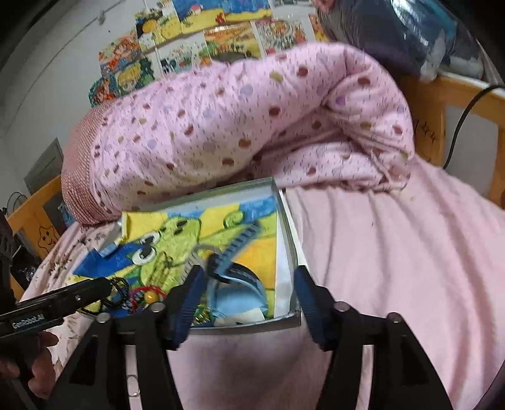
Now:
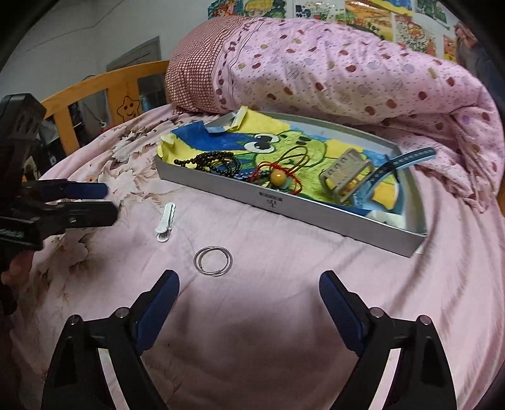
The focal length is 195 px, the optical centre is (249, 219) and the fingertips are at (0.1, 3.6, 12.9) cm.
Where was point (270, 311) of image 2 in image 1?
out of view
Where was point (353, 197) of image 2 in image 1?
[206, 304]
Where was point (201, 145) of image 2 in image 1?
[101, 272]
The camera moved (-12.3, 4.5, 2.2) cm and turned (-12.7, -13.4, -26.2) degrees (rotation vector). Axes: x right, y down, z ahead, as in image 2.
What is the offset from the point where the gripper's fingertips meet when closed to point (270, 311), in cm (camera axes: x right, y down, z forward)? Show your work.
Same point in image 1: out of view, so can't triangulate
Depth by eye ≈ 12.6 cm
Right of the camera ≈ 1.5 cm
Down from the camera ≈ 6.5 cm
From the fingertips = (right, down, depth) - fingertips = (1.5, 6.5, 12.6) - (0.1, 3.6, 12.9) = (1.4, 2.9, -0.3) cm
Between the fingers? no
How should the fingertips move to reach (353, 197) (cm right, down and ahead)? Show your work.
Same point in image 1: (206, 304)
Lens distortion: too large to triangulate
Depth by eye ≈ 17.6 cm
Right of the camera ≈ 10.5 cm
Down from the camera ≈ -2.3 cm
From the fingertips = (right, down, depth) - fingertips = (10.5, -2.3, 17.6) - (0.1, 3.6, 12.9) = (10.4, -5.9, 4.7) cm
Between the fingers? no
